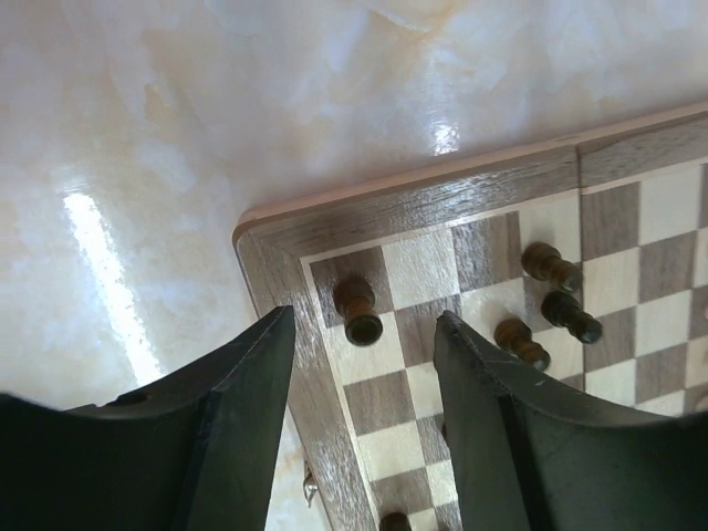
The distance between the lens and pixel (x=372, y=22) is 171 mm.
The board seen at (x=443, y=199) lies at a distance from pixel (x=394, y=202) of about 20 mm.
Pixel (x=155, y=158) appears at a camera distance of 176 mm.
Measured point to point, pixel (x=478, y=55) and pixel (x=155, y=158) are 141 mm apart.
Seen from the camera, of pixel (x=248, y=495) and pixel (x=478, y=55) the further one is pixel (x=478, y=55).
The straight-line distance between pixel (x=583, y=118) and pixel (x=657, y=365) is 133 mm.
